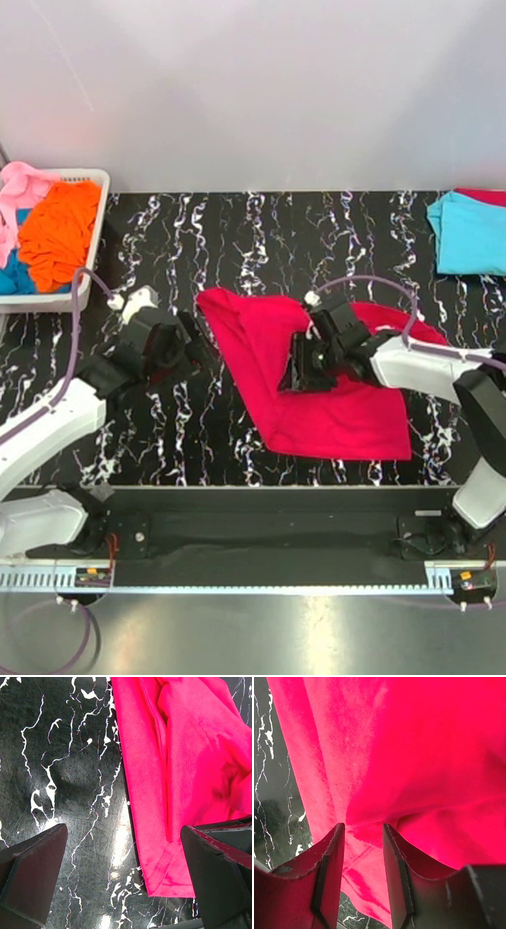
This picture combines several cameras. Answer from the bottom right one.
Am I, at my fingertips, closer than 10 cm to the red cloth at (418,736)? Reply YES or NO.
YES
